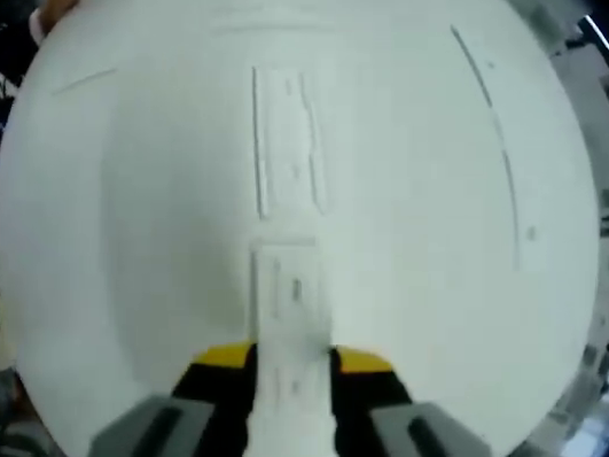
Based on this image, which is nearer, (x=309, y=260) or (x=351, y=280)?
(x=309, y=260)

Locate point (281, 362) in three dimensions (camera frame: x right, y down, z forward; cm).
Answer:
(-1.0, 6.1, 9.8)

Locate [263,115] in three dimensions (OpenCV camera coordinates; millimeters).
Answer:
(-24, -69, 134)

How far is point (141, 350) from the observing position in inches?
4.51

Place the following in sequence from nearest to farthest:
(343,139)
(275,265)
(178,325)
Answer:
(275,265) → (178,325) → (343,139)

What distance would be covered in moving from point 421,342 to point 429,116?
0.553ft

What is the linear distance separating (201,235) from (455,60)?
0.288 meters

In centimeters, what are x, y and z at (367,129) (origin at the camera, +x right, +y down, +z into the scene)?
(4.2, -6.5, 14.5)

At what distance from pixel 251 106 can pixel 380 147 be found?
86 millimetres

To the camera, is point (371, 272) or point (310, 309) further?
point (371, 272)

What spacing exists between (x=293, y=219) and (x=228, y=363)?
3.23 inches

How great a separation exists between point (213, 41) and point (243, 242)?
15.2 cm

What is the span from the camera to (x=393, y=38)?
0.156 m

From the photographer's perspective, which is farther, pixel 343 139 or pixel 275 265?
pixel 343 139

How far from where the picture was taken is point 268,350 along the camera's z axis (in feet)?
0.319

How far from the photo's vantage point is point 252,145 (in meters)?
0.133

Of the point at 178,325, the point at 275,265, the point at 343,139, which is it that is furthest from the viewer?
the point at 343,139

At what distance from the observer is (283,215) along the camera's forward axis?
13.3cm

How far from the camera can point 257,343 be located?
0.098 meters

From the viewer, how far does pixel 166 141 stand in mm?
124

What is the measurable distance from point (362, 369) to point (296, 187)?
99 mm

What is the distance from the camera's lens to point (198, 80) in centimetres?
12.8

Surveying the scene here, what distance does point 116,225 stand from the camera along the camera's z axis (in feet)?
0.382
